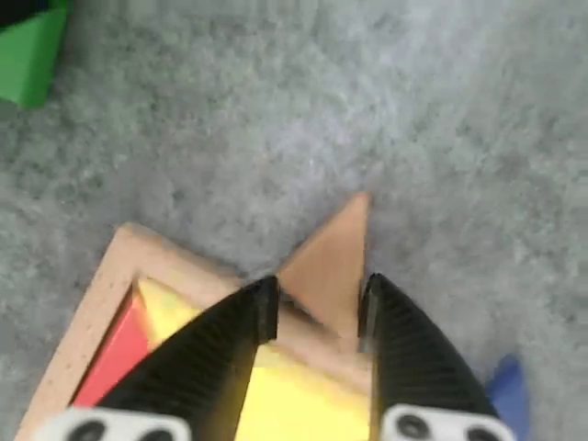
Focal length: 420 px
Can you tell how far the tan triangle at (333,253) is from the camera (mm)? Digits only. 117
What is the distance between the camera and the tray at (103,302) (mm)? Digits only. 123
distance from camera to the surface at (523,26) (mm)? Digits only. 108
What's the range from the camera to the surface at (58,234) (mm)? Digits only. 123
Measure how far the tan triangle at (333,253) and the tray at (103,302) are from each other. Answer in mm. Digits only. 69
